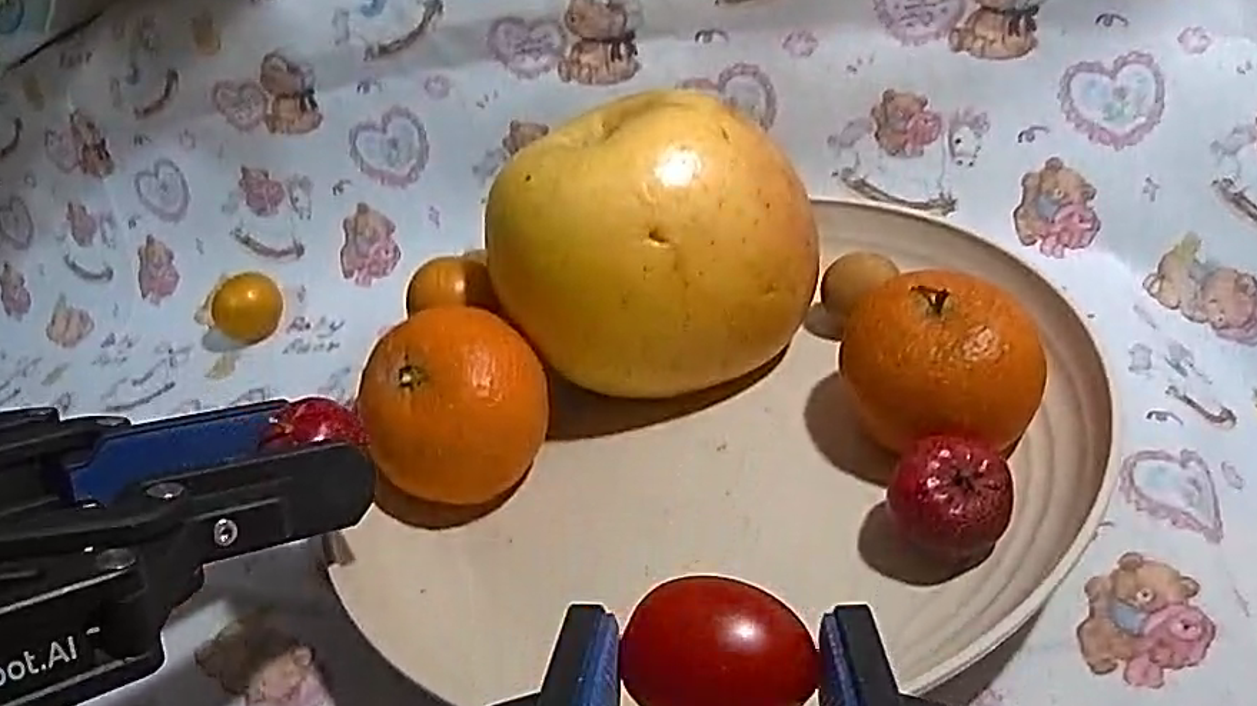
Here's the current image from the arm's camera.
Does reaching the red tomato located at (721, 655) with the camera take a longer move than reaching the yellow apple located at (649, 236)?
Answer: No.
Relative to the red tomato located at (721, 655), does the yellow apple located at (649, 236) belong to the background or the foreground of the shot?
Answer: The background.
